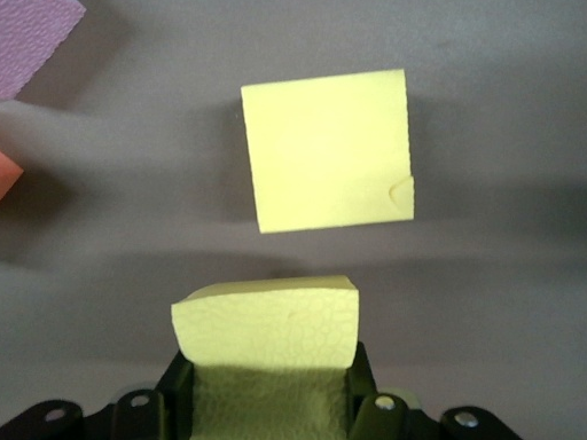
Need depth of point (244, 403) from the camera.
5.3 inches

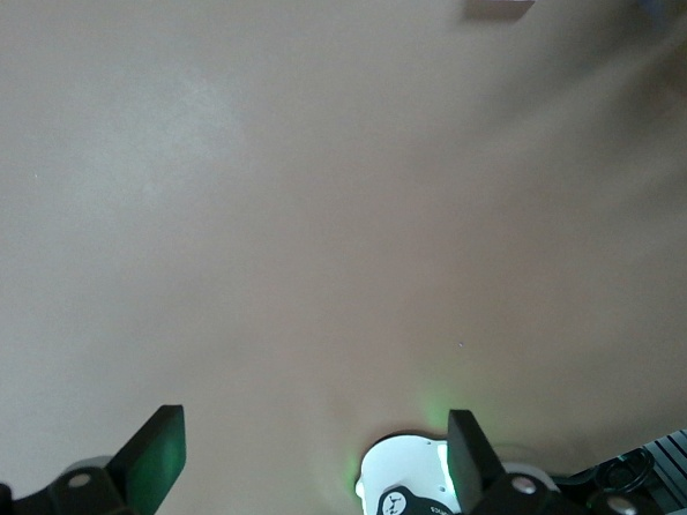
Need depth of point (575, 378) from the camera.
26.8 inches

